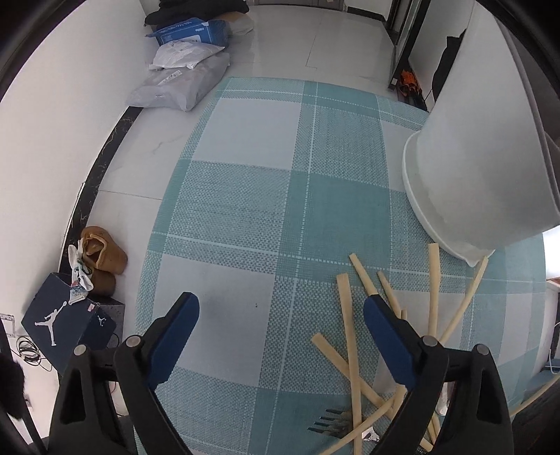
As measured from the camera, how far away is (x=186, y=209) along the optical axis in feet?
0.438

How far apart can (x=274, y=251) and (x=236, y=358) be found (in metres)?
0.068

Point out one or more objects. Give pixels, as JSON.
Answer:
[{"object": "dark blue shoebox", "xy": [66, 323]}, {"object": "blue package", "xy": [190, 31]}]

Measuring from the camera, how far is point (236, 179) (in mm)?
139

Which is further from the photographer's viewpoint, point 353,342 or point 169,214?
point 169,214

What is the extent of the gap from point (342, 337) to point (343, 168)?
0.363ft

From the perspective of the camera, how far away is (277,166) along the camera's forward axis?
0.464 feet

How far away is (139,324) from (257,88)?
216 millimetres

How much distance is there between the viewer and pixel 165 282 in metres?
0.121

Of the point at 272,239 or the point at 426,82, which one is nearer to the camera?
the point at 272,239

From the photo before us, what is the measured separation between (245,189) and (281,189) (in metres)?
0.023

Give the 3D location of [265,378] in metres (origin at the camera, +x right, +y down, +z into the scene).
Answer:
(-0.008, 0.082, 0.107)

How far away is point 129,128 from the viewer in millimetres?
692

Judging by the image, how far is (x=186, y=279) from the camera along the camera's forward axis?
122 millimetres

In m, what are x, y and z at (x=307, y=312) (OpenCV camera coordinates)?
(0.016, 0.042, 0.118)

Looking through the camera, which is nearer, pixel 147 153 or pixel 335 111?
pixel 335 111

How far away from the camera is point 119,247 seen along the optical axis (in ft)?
1.805

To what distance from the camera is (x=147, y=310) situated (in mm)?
116
